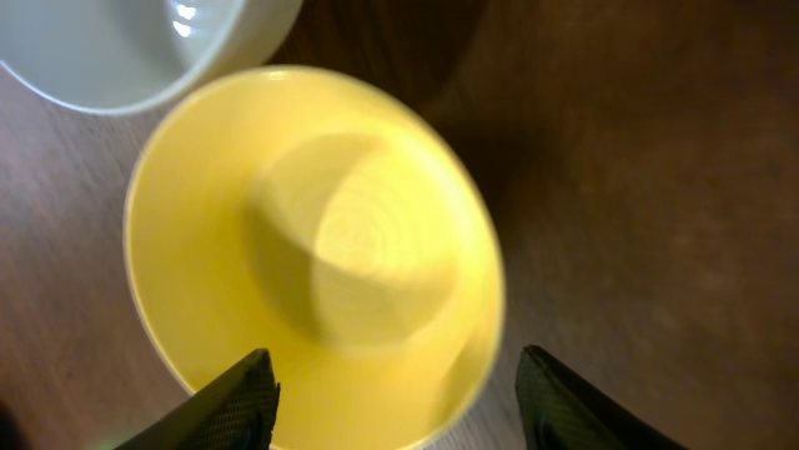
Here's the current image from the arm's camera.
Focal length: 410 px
the white bowl at (109, 55) forward separation from the jaw tips along the tool axis (cm) ... 9.2
left/right shift for the white bowl at (109, 55) (cm) ... left by 10.9
claw tip to the yellow bowl at (312, 251) distance (cm) ... 7.9
